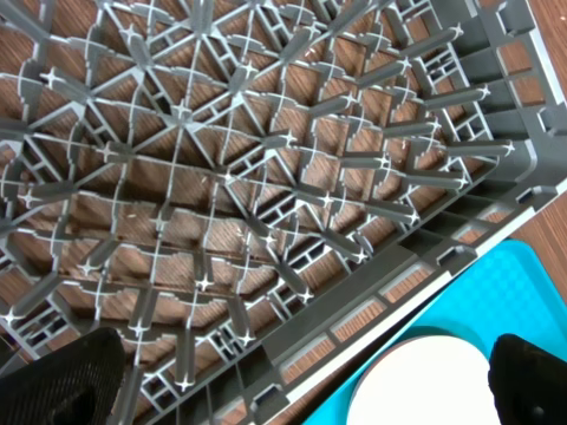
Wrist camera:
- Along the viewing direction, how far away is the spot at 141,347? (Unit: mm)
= 347
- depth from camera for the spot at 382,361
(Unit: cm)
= 38.9
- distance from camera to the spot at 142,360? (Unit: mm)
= 350
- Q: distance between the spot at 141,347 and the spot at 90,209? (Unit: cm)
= 12.9
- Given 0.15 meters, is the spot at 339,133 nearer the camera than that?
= no
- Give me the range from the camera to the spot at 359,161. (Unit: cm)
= 34.3
